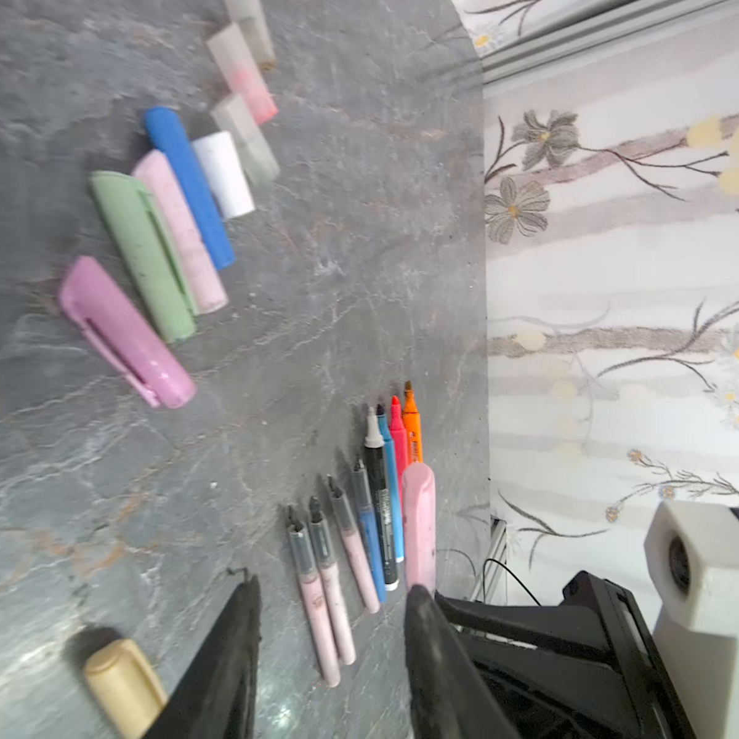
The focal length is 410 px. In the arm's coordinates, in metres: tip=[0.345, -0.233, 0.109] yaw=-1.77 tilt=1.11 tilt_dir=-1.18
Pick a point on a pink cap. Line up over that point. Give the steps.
Pink cap: at (154, 173)
Spot straight below the gripper: (101, 530)
Offset right in the image ≈ 0.007 m
Offset up in the image ≈ 0.118 m
Image right, in the arm's axes = (cos(yaw), sin(yaw)) = (cos(-1.77), sin(-1.77)) = (-0.198, -0.980)
Image up, in the arm's axes = (-sin(yaw), cos(yaw)) = (0.980, -0.198)
Move = offset right · image right + offset up · image up = 0.007 · (-0.198, -0.980) + 0.118 · (0.980, -0.198) = (0.114, -0.030) m
Target = tip + move = (0.345, -0.233) + (0.114, -0.030) = (0.459, -0.263) m
Distance to move = √(0.114² + (-0.030)²) = 0.118 m
Lined up before moving (within 0.02 m)? 0.118 ≥ 0.02, so no
